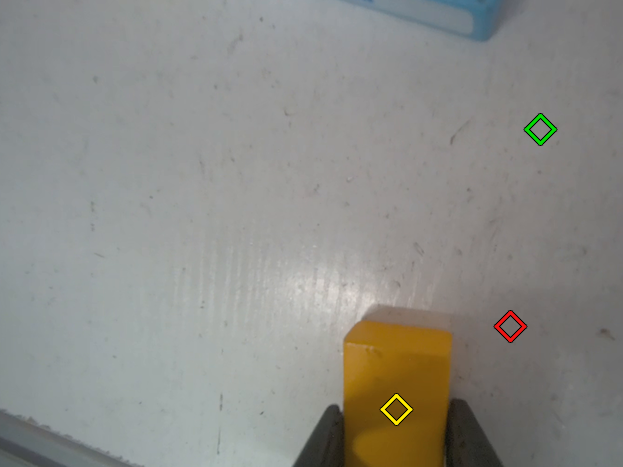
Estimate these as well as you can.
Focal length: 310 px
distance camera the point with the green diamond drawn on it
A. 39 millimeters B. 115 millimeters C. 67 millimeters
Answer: C
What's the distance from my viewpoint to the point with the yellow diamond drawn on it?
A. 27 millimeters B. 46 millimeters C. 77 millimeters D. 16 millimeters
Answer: C
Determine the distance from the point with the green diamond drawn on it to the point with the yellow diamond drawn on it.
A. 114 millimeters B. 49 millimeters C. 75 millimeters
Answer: C
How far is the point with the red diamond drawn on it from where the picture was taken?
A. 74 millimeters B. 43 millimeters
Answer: A
